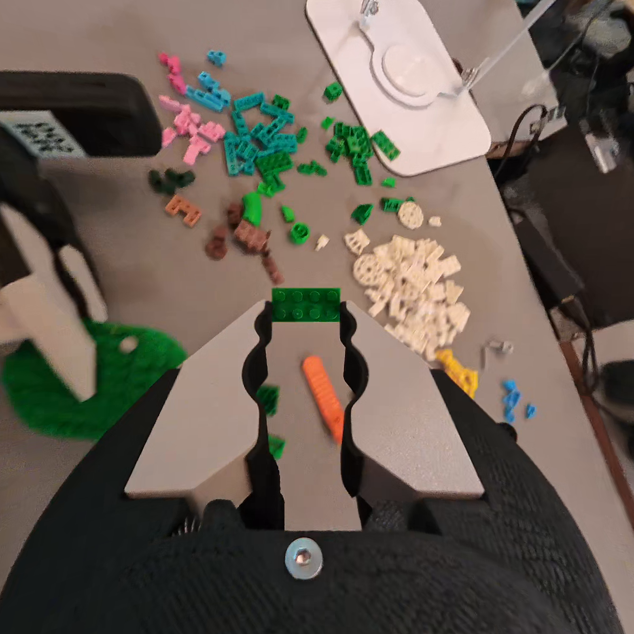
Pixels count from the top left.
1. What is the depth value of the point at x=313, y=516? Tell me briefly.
9.4 inches or so.
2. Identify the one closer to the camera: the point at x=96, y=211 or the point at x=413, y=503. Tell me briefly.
The closer one is the point at x=413, y=503.
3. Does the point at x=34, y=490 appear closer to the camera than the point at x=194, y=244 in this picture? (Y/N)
Y
